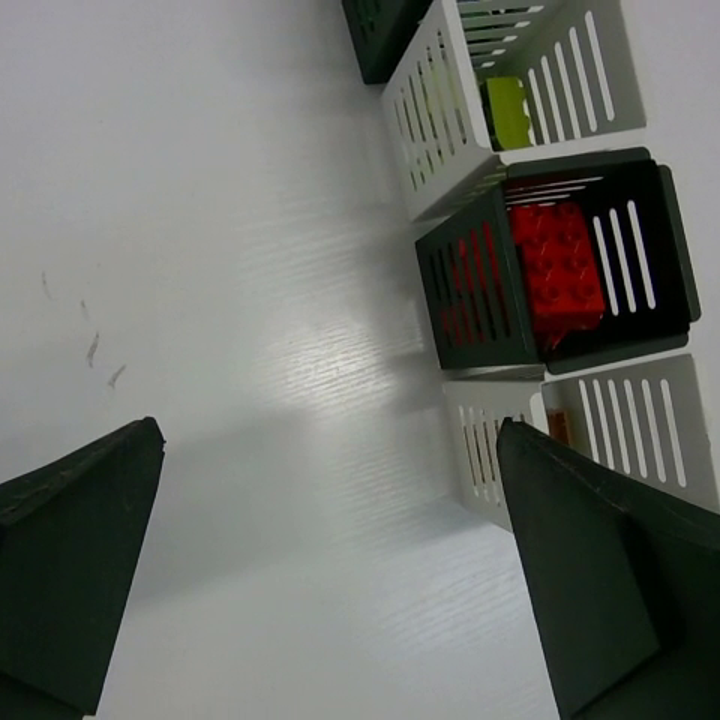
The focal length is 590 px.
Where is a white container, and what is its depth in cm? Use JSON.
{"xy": [566, 48], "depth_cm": 28.4}
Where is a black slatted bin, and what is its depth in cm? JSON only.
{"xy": [476, 281], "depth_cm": 26.5}
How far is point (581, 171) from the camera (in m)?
0.247
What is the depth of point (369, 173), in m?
0.329
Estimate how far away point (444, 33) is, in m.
0.236
